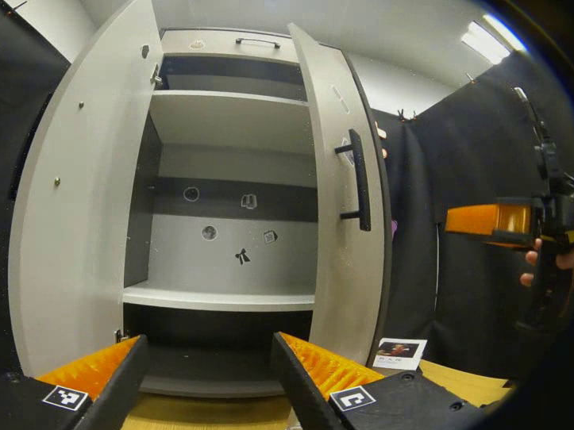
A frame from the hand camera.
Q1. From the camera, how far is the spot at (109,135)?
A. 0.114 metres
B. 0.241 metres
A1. B.

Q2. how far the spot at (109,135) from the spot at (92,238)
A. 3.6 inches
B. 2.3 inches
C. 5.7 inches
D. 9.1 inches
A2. C.

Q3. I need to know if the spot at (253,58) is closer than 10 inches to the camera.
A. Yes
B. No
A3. B.

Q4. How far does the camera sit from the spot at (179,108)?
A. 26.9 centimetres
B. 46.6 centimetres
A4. B.

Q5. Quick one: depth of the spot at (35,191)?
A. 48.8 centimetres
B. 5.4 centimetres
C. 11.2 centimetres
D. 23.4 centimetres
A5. C.

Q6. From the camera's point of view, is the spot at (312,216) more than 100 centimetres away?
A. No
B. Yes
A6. A.

